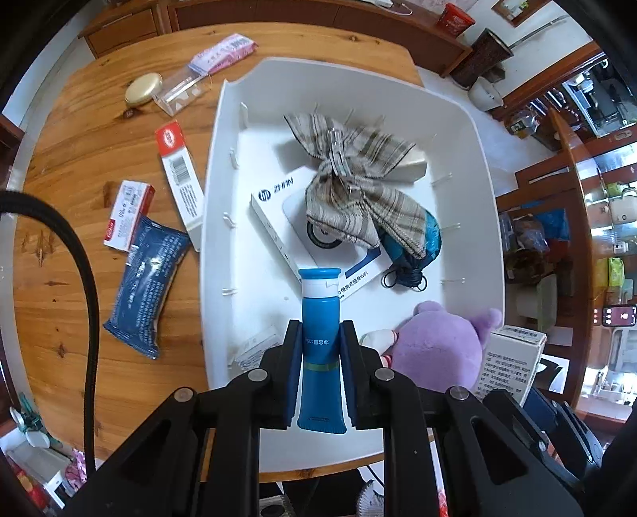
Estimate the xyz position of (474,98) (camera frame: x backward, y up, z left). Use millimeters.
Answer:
(-1219, 1234, -1140)

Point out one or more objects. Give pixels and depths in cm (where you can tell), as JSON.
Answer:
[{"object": "white flat carton", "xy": [302, 222]}, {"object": "blue tube", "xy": [320, 349], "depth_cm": 11.4}, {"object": "white bin", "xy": [481, 168], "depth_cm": 19.4}]

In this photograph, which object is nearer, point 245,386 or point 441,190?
point 245,386

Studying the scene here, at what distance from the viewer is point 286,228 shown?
19.3cm

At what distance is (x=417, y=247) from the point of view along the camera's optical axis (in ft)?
0.566

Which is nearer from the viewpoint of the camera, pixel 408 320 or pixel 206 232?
pixel 206 232

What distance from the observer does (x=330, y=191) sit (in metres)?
0.168

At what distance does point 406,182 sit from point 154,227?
267 millimetres

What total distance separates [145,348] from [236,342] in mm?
88

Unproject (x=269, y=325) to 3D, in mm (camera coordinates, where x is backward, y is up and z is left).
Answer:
(-215, -54, 46)

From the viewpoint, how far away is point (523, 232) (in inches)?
37.29

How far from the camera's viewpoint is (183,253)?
0.196m

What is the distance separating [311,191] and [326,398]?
0.125 m

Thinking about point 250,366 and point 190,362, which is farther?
point 190,362

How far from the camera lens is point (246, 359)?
17.0 cm

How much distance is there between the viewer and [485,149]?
48.28 inches

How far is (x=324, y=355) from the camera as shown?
0.114 metres

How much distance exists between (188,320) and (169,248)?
0.070 meters
